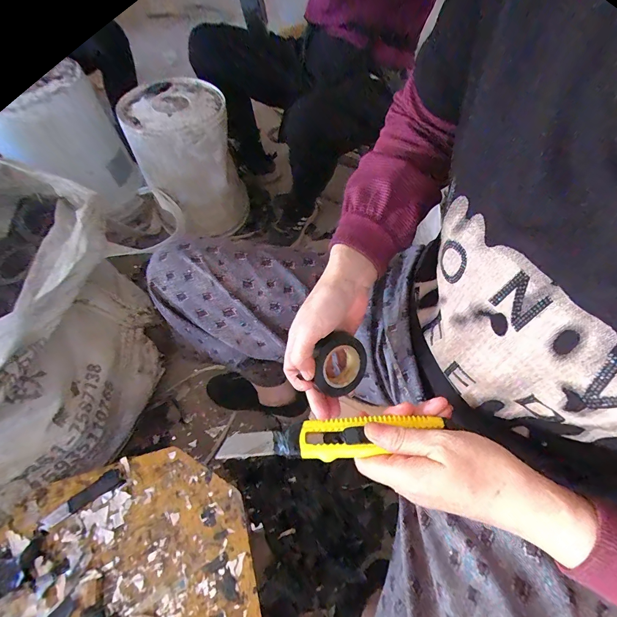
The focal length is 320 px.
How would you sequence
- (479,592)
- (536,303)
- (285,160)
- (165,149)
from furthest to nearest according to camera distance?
(285,160)
(165,149)
(479,592)
(536,303)

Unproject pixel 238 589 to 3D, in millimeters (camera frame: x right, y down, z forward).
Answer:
(-86, 344, 395)

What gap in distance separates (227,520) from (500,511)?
0.360 metres

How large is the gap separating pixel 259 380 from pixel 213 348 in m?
0.174

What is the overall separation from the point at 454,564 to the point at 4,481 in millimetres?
636

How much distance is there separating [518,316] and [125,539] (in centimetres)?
52.4

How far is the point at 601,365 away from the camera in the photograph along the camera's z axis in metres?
0.169

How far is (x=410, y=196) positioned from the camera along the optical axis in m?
0.318

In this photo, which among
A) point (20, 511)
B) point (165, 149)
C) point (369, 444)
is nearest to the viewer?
point (369, 444)

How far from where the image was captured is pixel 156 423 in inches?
29.36

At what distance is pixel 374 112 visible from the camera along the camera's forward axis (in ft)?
3.058

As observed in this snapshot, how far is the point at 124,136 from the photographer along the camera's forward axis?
2.476 feet

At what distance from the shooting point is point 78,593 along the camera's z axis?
1.286 feet

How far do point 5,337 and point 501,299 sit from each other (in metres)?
0.610

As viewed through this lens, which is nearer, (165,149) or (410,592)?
(410,592)

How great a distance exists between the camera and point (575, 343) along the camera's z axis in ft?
0.578

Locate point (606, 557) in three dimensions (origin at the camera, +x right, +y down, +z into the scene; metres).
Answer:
(0.168, 0.140, 0.181)

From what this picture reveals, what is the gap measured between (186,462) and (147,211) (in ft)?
3.092

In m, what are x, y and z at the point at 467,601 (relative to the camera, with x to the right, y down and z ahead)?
(0.137, 0.253, 0.277)

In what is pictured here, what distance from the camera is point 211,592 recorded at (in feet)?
1.285

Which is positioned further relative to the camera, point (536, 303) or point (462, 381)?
point (462, 381)

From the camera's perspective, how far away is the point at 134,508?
439 millimetres

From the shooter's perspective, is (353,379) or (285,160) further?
(285,160)
